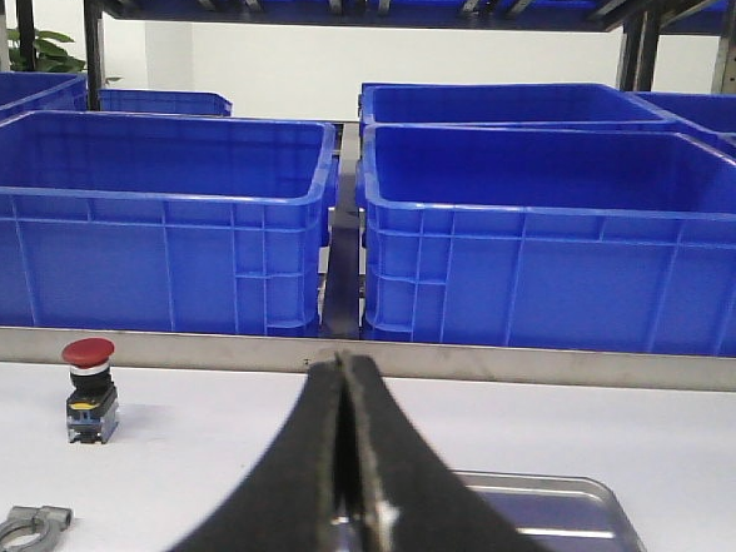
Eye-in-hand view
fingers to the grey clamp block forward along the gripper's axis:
202 millimeters
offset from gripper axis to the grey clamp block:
184 millimeters to the left, 231 millimeters down
